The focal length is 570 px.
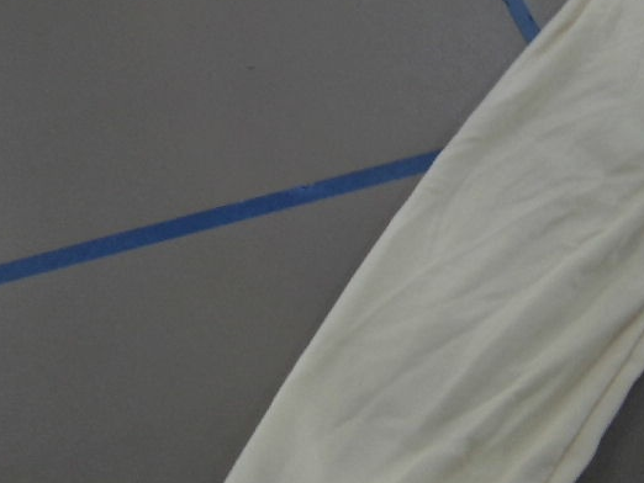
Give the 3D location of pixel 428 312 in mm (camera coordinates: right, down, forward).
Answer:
(43, 29, 234)

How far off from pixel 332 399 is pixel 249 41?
0.19 metres

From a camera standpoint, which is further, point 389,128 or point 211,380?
point 389,128

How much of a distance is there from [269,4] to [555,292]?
0.682 ft

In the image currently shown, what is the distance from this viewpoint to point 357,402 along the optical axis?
0.715 ft

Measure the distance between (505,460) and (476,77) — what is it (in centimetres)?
18.0

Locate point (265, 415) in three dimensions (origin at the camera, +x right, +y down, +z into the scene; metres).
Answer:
(-0.021, 0.066, 0.215)

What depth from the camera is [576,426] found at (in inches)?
8.31

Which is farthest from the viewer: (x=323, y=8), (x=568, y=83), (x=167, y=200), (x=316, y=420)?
(x=323, y=8)

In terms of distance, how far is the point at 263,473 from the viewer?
20.6cm

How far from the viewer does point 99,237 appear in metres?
0.25

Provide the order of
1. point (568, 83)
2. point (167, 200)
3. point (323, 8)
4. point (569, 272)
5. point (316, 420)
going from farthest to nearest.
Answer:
point (323, 8), point (568, 83), point (167, 200), point (569, 272), point (316, 420)

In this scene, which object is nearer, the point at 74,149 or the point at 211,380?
the point at 211,380

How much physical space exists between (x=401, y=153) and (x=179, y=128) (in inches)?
4.23

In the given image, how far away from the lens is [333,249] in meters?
0.25

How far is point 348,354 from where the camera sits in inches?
8.90

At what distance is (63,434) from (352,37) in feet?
0.75

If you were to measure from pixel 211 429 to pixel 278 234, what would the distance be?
8.6 cm

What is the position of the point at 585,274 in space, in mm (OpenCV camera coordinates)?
(108, 14, 239)

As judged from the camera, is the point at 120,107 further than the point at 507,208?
Yes

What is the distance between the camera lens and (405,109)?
0.921 ft

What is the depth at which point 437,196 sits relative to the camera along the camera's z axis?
255mm

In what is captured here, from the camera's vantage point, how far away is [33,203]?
262 millimetres
